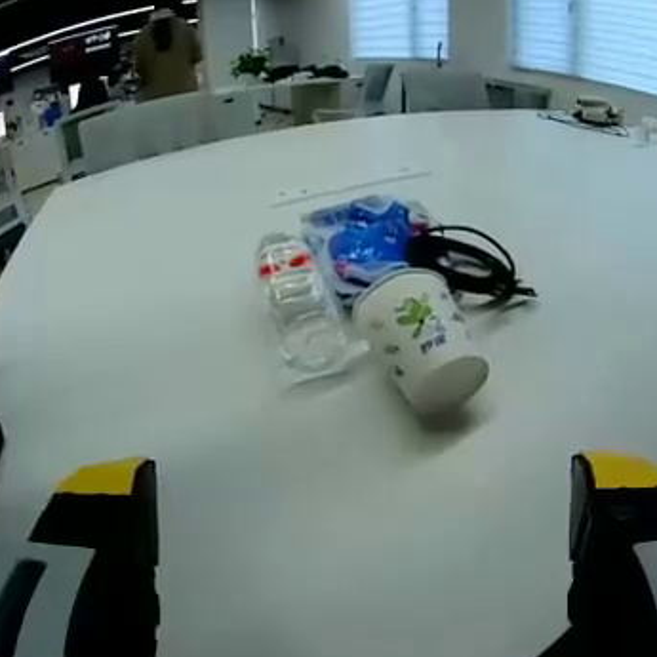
The true width of the paper cup is 5.7 centimetres.
